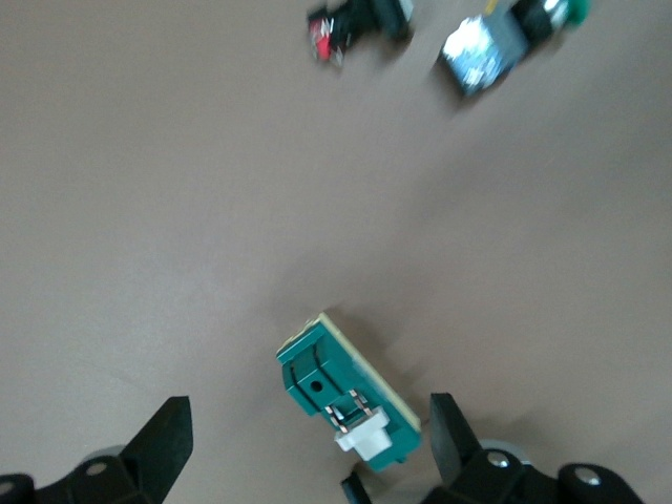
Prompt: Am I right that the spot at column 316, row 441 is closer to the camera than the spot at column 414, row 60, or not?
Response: No.

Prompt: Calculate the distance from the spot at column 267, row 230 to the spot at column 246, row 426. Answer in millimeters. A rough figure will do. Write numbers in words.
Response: One hundred sixty-nine millimetres.

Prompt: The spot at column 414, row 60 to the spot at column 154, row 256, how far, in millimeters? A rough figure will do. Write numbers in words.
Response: Two hundred thirty-eight millimetres.

